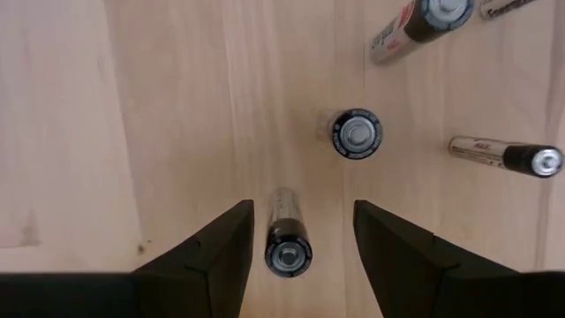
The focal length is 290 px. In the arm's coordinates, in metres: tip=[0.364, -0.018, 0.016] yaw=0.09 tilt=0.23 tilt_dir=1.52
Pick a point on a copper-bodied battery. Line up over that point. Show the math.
Copper-bodied battery: at (289, 248)
Going straight down, the gripper lands at: (304, 194)
Error right in the picture ~ -0.009 m
Error up in the picture ~ -0.003 m
Picture right, in the arm's axes = (cos(yaw), sin(yaw)) = (cos(0.09), sin(0.09)) = (0.996, 0.090)
Picture up, in the arm's axes = (-sin(yaw), cos(yaw)) = (-0.090, 0.996)
Move = error right * picture right + error up * picture up = -0.009 * (0.996, 0.090) + (-0.003) * (-0.090, 0.996) = (-0.009, -0.004) m
Target = tip + move = (0.364, -0.018) + (-0.009, -0.004) = (0.355, -0.022) m
Length of the move = sqrt((-0.009)**2 + (-0.004)**2) = 0.010 m
Lined up before moving (within 0.02 m)? 0.010 < 0.02, so yes
